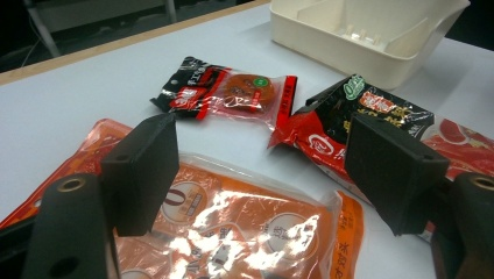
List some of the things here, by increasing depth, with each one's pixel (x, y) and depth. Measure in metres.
orange plastic food package: [216, 220]; 0.176 m
small red snack packet: [467, 150]; 0.208 m
red black snack package: [319, 128]; 0.246 m
small red snack packet: [199, 88]; 0.304 m
beige plastic bin: [385, 42]; 0.412 m

